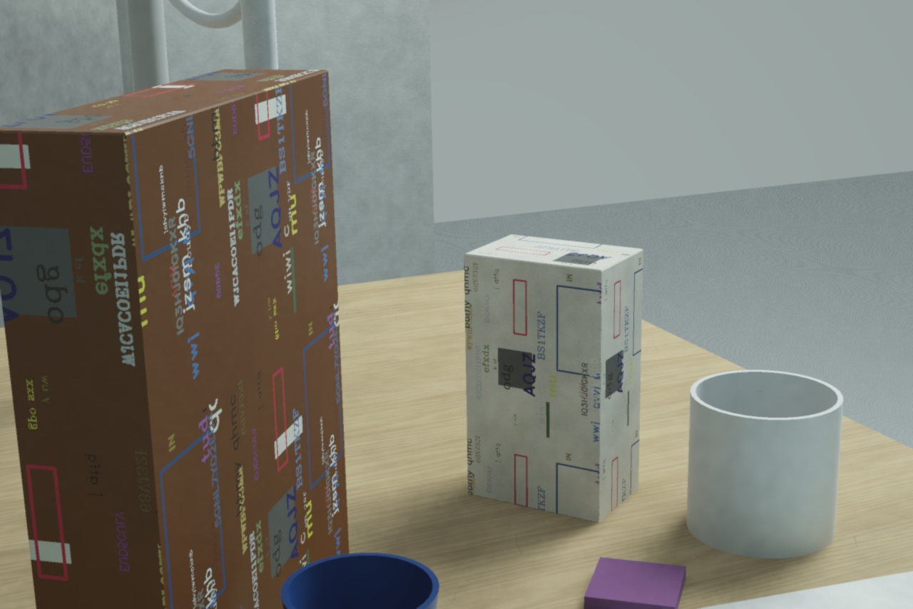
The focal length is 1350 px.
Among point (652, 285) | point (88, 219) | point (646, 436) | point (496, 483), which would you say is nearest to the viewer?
point (88, 219)

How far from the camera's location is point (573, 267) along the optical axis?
0.822 m

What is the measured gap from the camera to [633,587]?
75.5cm

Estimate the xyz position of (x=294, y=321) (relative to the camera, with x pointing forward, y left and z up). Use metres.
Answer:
(0.657, 0.079, -0.008)

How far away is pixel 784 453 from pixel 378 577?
27.3 centimetres

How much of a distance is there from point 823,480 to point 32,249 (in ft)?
1.626

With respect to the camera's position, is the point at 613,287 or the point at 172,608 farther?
the point at 613,287

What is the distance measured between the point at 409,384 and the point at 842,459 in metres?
0.357

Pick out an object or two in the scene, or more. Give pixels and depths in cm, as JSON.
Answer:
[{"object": "box", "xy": [553, 374], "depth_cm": 84.7}, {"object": "mug", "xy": [763, 463], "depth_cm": 79.0}]

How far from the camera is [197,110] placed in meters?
0.541

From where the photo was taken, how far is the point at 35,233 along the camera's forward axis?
0.503 meters

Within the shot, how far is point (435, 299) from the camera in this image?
4.521 feet

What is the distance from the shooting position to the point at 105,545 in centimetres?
53.3

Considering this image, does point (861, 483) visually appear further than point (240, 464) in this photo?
Yes

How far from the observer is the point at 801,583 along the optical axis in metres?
0.774

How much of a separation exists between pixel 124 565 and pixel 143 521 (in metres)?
0.022

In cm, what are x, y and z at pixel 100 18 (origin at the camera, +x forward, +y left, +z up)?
(422.3, 111.3, 89.3)

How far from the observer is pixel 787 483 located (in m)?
0.792
